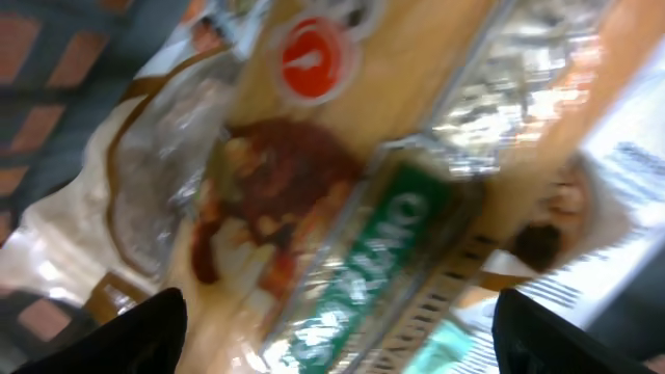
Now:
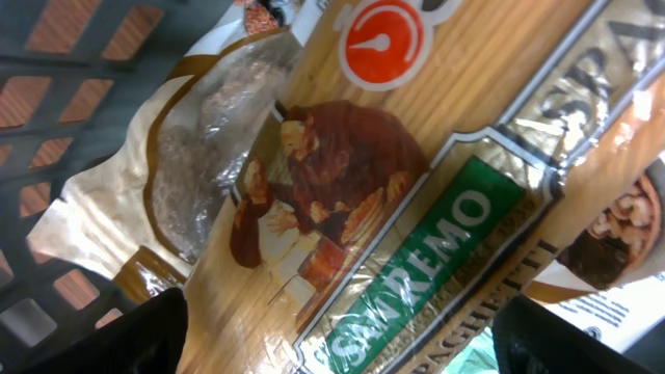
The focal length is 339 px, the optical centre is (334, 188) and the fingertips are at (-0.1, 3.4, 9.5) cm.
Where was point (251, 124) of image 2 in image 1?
[204, 141]
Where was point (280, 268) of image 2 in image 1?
[238, 282]
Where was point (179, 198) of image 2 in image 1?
[140, 219]
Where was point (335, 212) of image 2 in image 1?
[284, 224]
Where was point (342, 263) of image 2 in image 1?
[295, 272]
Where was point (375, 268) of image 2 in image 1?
[326, 273]
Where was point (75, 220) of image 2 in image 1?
[38, 249]
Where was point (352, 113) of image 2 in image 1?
[292, 128]
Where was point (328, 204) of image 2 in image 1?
[276, 216]
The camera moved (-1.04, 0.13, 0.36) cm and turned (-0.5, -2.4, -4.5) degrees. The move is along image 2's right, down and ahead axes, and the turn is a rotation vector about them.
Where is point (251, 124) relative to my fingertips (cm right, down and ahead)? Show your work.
Match in image 1: (204, 141)
Lens distortion: small
With the camera's turn undone = (204, 141) rotated by (0.5, 2.4, 4.5) degrees = (224, 129)
Parallax in x = 224 - 251 = -27 px
Pixels from centre = 224 - 334 = -110 px
Depth = (focal length * move right - pixels from centre * move ahead) / parallax = (339 * (-1.04) - (-110) * 0.36) / (-27) = (-352.56 - (-39.6)) / (-27) = -312.96 / (-27) = 11.6 cm
Right of the camera = (x - centre x) * depth / focal length = (251 - 334) * 11.6 / 339 = -2.8 cm
Down from the camera = (y - centre y) * depth / focal length = (124 - 188) * 11.6 / 339 = -2.2 cm
Offset = (right, down, depth) - fingertips = (-2.8, -2.2, 11.6) - (-0.1, 3.4, 9.5) = (-2.7, -5.6, 2.1) cm
Between the fingers? no
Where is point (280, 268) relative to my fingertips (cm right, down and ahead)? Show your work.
Match in image 1: (238, 282)
Lens distortion: small
With the camera's turn undone = (238, 282) rotated by (0.5, 2.4, 4.5) degrees = (247, 271)
Parallax in x = 247 - 280 = -33 px
Pixels from centre = 247 - 334 = -87 px
Depth = (focal length * move right - pixels from centre * move ahead) / parallax = (339 * (-1.04) - (-87) * 0.36) / (-33) = (-352.56 - (-31.32)) / (-33) = -321.24 / (-33) = 9.7 cm
Right of the camera = (x - centre x) * depth / focal length = (280 - 334) * 9.7 / 339 = -1.5 cm
Down from the camera = (y - centre y) * depth / focal length = (268 - 188) * 9.7 / 339 = 2.3 cm
Offset = (right, down, depth) - fingertips = (-1.5, 2.3, 9.7) - (-0.1, 3.4, 9.5) = (-1.4, -1.1, 0.2) cm
Between the fingers? maybe
